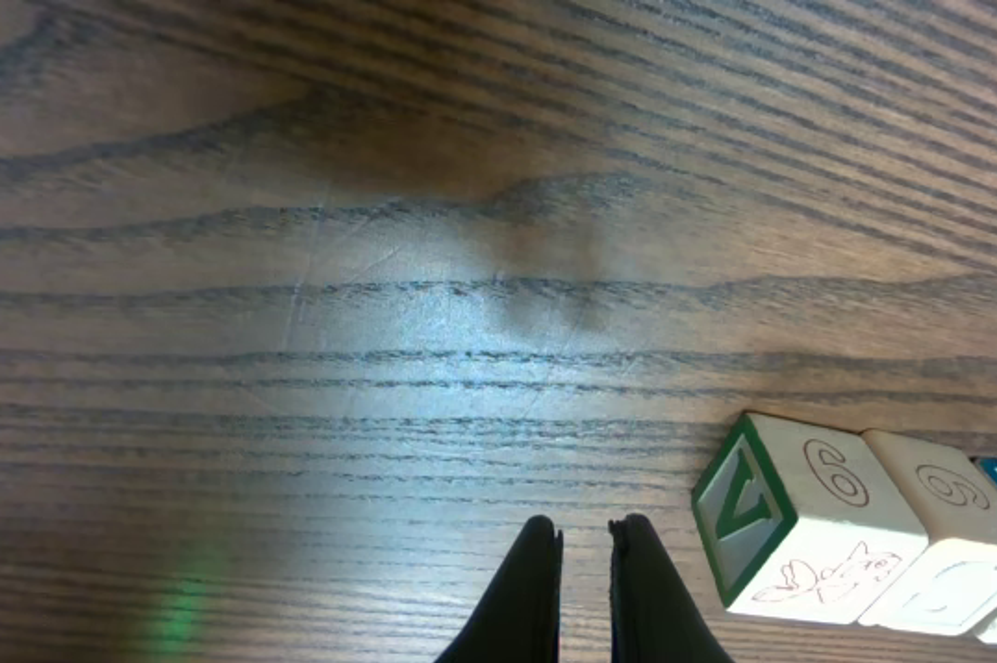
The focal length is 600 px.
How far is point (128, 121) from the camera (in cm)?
8.6
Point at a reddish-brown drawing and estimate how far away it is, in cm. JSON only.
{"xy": [825, 460], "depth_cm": 12.2}
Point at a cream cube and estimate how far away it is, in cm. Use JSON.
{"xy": [986, 554], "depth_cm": 11.5}
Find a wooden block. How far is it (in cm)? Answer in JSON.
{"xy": [812, 536], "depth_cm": 10.6}
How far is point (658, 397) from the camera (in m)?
0.125
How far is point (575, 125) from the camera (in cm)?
9.2
